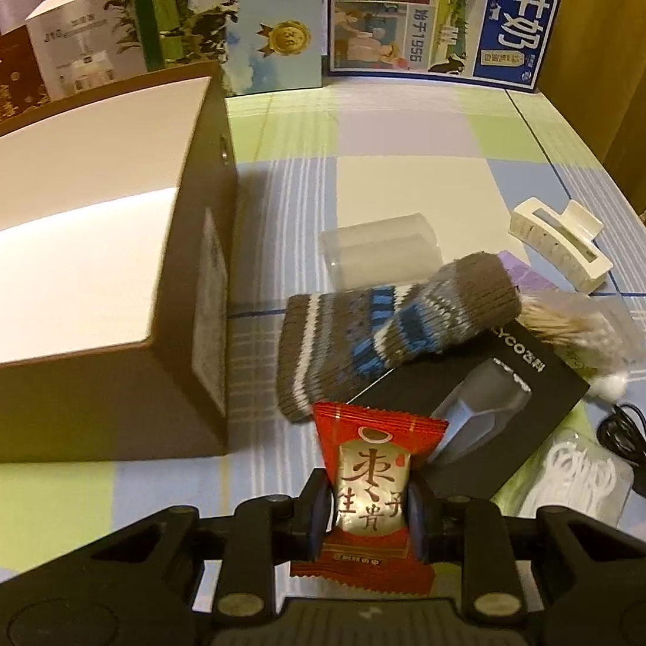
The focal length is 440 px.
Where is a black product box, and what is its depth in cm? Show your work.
Position in the image: (503, 391)
Opposite edges: (433, 354), (528, 457)
Span in the image = √((528 - 433)² + (457 - 354)²) = 140 px
Real span ≈ 7.0 cm
Depth = focal length × real span / span in the image = 440 × 7.0 / 140 = 22.0 cm
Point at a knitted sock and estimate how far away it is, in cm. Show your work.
Position in the image: (340, 341)
Opposite edges: (277, 366), (505, 271)
Span in the image = √((505 - 277)² + (366 - 271)²) = 247 px
Real span ≈ 13.7 cm
Depth = focal length × real span / span in the image = 440 × 13.7 / 247 = 24.4 cm
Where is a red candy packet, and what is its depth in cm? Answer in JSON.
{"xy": [372, 449], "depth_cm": 13.4}
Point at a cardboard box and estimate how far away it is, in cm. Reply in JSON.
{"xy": [72, 240], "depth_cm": 30.3}
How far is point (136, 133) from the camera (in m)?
0.27
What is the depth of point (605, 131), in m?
0.65
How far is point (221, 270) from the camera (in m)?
0.25
